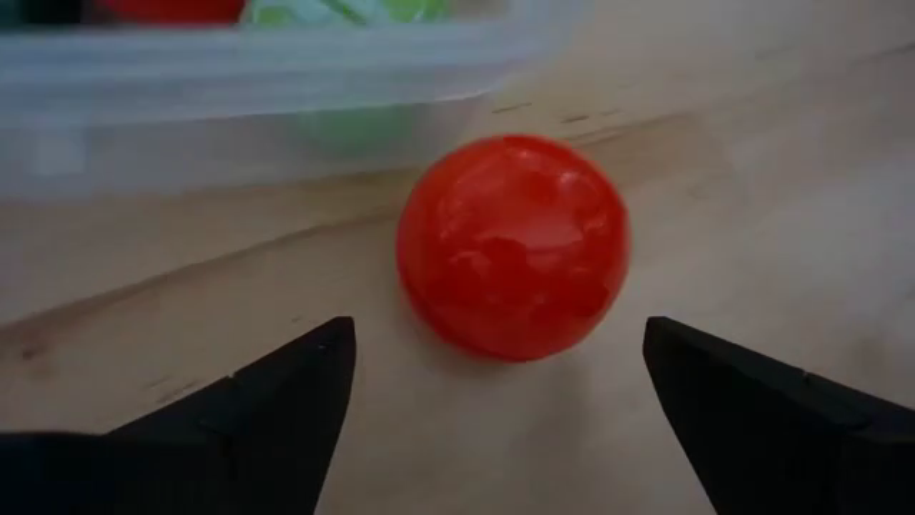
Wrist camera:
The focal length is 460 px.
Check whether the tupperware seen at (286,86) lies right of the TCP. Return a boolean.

false

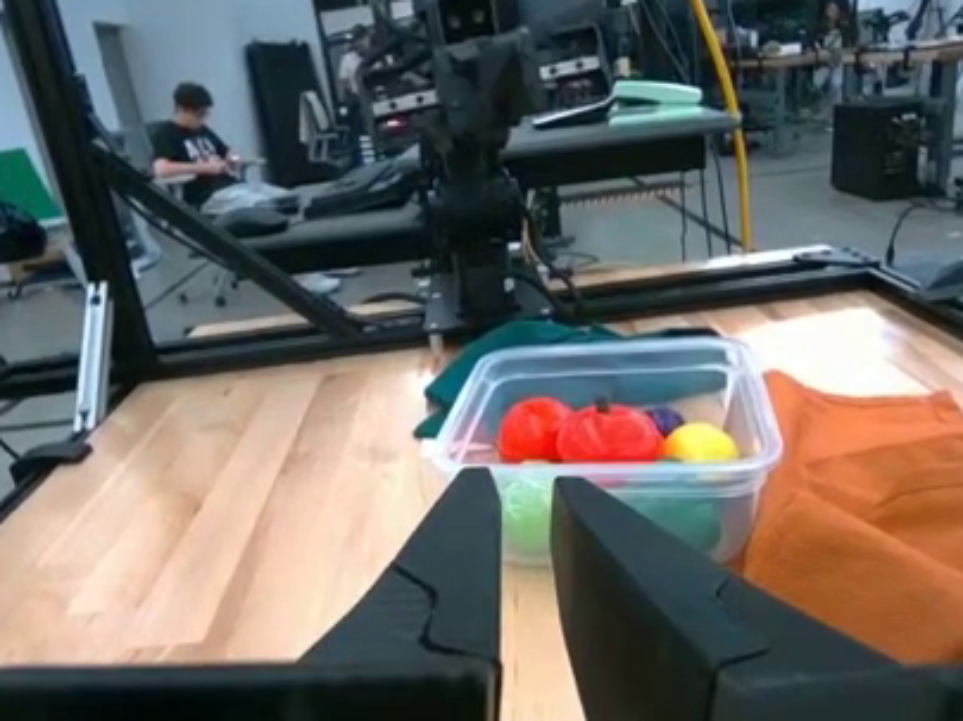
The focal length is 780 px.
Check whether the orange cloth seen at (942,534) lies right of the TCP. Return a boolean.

true

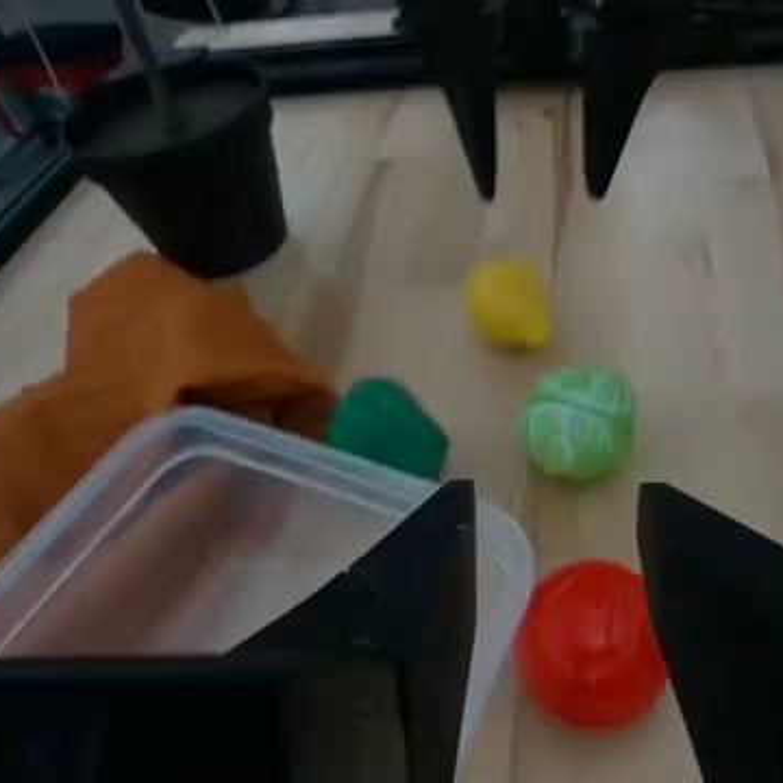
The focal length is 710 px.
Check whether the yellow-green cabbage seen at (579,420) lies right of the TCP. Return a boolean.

true

